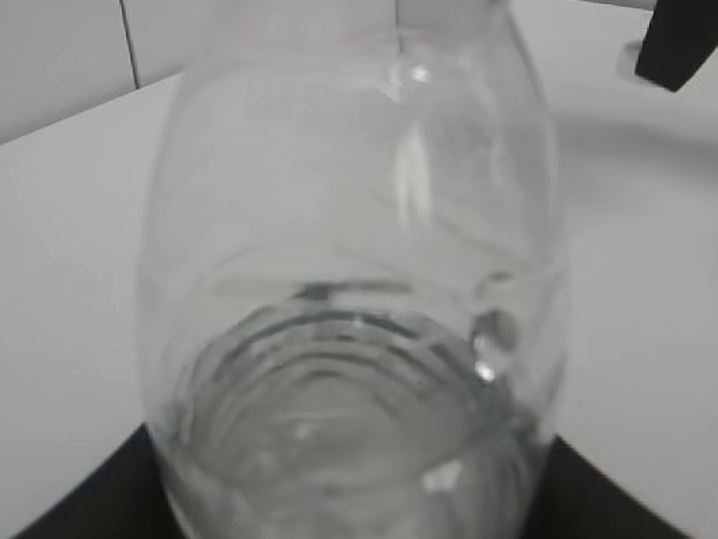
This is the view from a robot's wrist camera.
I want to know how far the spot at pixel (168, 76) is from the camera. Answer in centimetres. 46.9
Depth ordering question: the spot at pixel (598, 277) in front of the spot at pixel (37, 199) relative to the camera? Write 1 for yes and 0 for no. 1
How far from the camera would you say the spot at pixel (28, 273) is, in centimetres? 29.1
